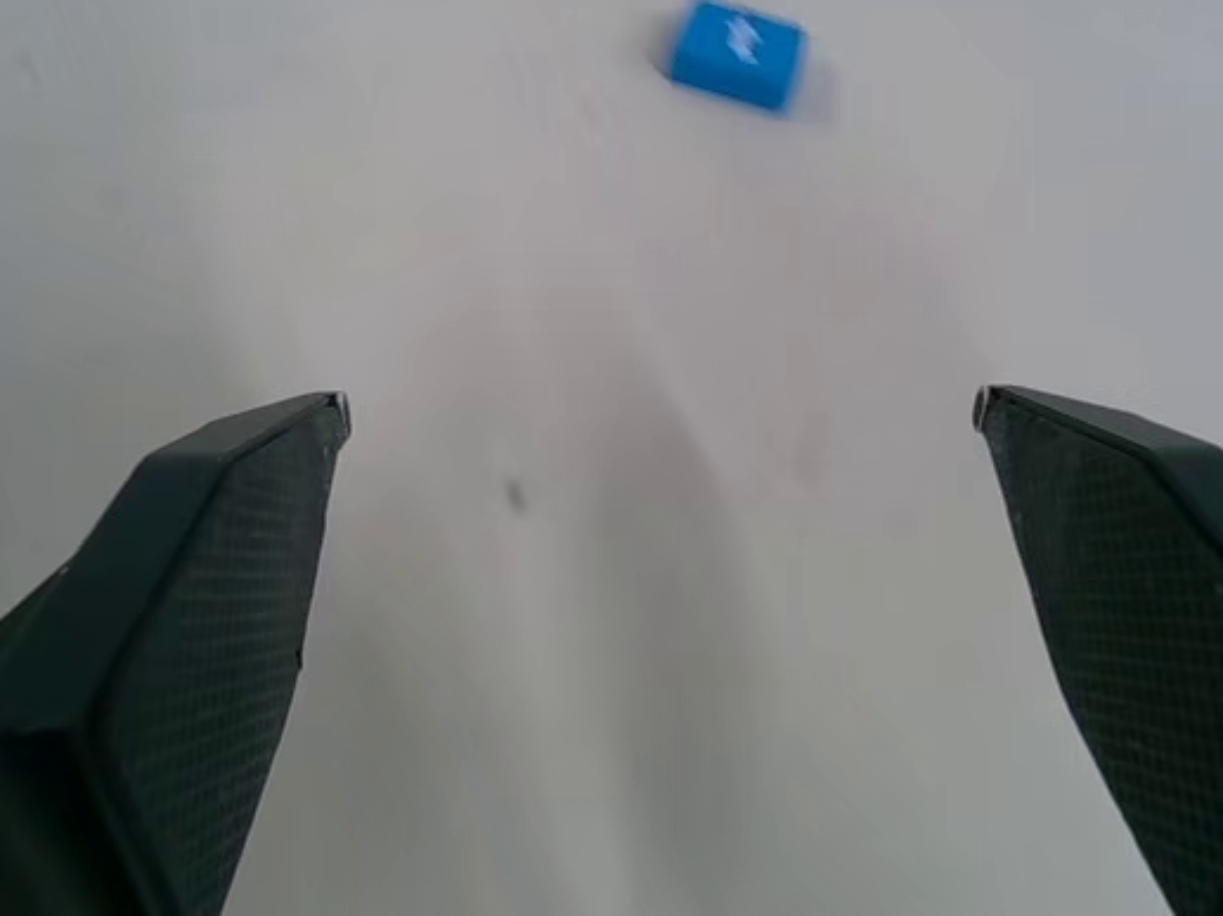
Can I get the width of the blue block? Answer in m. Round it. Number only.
0.03

